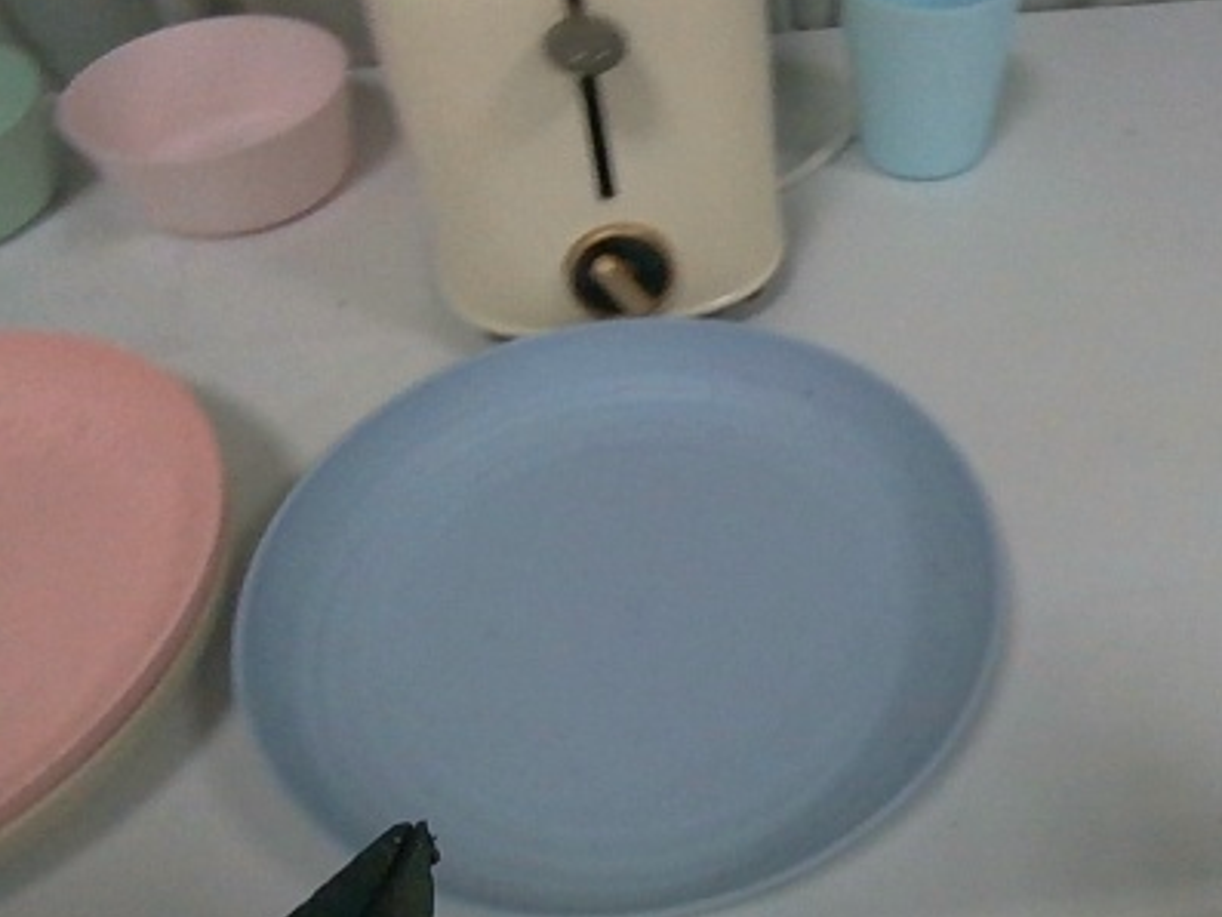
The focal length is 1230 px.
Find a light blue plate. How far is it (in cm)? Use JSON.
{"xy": [632, 604], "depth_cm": 38.8}
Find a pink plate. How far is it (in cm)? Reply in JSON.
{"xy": [7, 487], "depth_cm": 41.8}
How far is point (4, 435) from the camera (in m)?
0.431
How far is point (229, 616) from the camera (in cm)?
39.1
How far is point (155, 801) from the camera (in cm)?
34.8
